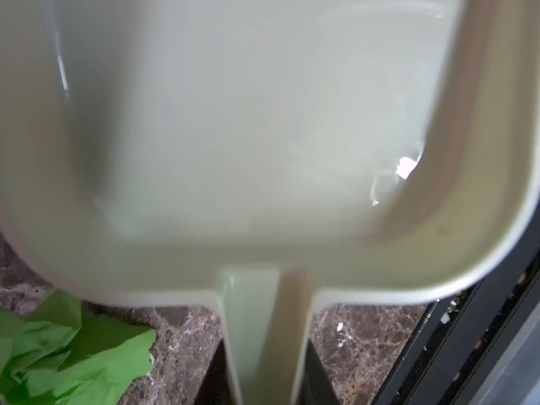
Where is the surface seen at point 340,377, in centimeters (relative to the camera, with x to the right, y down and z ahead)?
(4.1, 9.4, 18.6)

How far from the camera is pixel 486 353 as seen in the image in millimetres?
189

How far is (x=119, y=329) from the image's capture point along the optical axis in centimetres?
15.3

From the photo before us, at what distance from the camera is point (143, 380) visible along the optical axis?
0.573 feet

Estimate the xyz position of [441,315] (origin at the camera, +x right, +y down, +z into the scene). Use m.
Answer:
(0.095, 0.058, 0.177)

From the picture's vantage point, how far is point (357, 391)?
0.19 m

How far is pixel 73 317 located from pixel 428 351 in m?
0.19

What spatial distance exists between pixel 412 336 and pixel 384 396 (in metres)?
0.04

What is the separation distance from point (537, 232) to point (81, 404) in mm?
233

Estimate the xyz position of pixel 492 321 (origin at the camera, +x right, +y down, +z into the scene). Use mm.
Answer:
(129, 64, 185)

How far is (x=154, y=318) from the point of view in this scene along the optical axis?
16.1cm

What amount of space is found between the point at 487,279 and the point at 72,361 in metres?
0.20

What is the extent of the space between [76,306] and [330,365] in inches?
5.32

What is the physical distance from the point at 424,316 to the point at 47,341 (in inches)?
7.10

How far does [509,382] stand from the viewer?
195 millimetres

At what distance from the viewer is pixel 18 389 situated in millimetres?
120

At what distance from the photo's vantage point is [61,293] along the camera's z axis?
0.13m

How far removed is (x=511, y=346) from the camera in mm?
186
